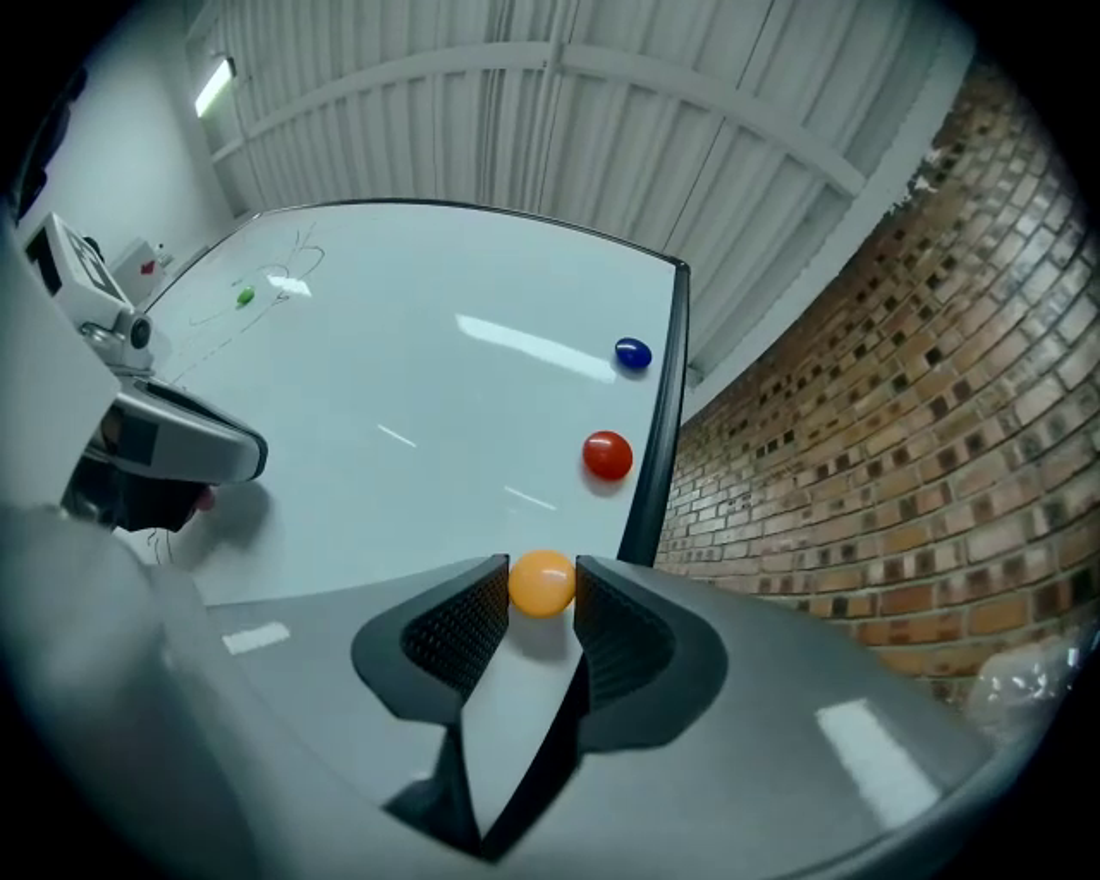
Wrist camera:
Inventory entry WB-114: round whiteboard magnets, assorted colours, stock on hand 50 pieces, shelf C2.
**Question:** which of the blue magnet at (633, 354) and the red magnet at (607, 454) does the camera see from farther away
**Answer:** The blue magnet

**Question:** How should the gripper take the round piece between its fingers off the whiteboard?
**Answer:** Keep a light, even pinch on its sides and pull it straight away from the board without scraping the surface.

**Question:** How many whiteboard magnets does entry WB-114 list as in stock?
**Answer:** Entry WB-114 lists 50 pieces in stock.

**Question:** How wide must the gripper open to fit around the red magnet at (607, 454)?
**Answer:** ~3.0 cm

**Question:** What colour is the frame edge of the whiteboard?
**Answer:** The whiteboard's frame edge is black.

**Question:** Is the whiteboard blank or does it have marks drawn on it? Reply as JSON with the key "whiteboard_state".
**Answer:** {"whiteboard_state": "marked"}

